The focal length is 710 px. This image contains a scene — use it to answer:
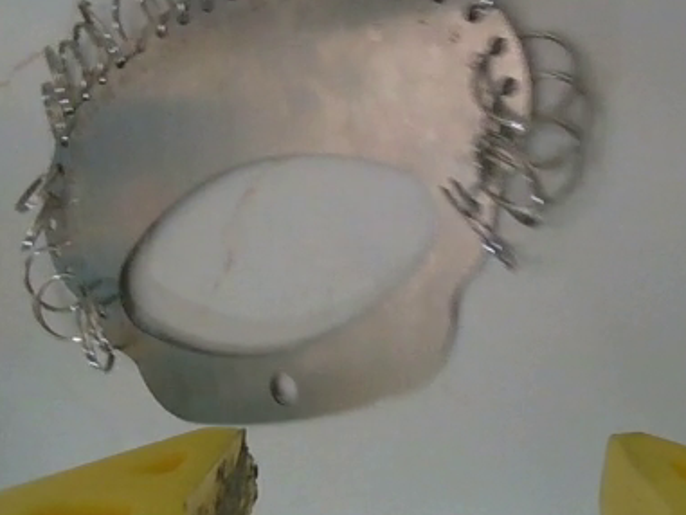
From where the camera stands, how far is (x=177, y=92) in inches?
8.42

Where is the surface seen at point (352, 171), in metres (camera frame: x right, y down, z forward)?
(0.003, -0.022, 0.178)

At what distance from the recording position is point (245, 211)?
0.201 meters

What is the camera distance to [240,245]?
20.4cm

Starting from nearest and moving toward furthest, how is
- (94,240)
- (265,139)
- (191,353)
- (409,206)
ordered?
1. (409,206)
2. (265,139)
3. (191,353)
4. (94,240)

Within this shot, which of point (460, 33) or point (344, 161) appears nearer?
point (460, 33)

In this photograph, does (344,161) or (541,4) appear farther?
(344,161)

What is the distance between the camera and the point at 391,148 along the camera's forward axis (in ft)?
0.560

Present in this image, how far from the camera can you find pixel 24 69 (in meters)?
0.259

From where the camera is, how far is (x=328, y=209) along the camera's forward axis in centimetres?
18.4

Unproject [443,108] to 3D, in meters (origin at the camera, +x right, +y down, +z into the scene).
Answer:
(0.023, -0.034, 0.161)

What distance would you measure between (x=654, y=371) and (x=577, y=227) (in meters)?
0.033

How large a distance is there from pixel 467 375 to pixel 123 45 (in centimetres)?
14.9

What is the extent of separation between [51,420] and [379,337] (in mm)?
149

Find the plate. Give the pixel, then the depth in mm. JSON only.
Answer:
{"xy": [294, 83], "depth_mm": 187}

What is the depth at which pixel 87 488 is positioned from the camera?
78 millimetres

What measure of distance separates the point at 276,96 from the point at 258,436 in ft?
0.312

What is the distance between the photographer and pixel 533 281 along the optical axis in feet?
0.499
